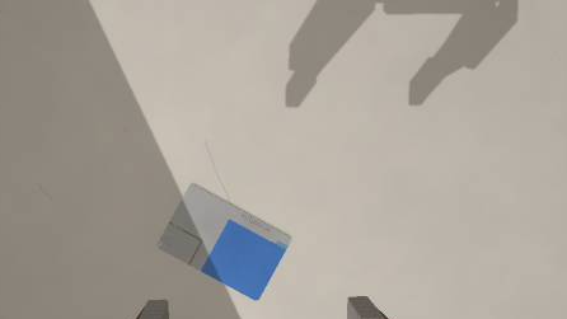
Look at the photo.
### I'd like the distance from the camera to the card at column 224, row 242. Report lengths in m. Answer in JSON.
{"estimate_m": 0.245}

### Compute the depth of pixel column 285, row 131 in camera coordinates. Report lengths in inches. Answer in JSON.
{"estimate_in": 9.9}

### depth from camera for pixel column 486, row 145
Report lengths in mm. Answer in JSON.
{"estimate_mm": 275}

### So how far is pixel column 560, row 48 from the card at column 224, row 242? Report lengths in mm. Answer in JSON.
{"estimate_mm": 289}

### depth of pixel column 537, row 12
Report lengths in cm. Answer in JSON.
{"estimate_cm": 27.7}

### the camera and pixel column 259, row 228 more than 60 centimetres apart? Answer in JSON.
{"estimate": false}

